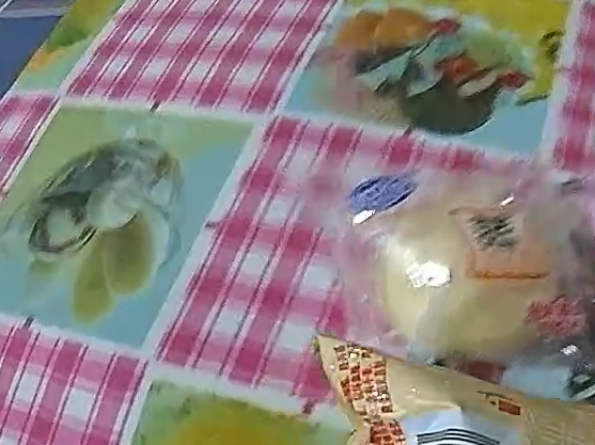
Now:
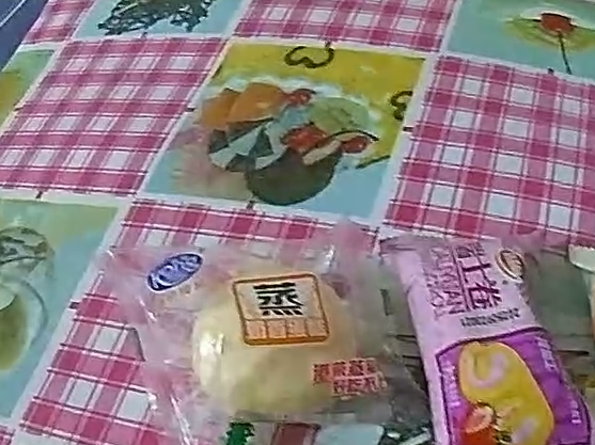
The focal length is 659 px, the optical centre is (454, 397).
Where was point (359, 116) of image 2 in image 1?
[512, 53]
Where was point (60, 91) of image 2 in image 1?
[167, 1]
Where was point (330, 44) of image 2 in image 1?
out of view
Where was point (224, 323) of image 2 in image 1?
[446, 254]
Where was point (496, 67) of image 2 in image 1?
out of view
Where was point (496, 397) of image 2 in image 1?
out of view
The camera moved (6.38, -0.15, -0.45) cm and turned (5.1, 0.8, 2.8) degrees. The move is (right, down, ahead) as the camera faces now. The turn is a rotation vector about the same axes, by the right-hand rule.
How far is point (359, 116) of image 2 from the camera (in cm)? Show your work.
Same point in image 1: (512, 53)
Lens distortion: too large to triangulate
Depth by eye ≈ 30.6 cm
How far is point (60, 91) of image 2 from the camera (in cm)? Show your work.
Same point in image 1: (167, 1)
Lens distortion: too large to triangulate
Depth by eye ≈ 31.5 cm
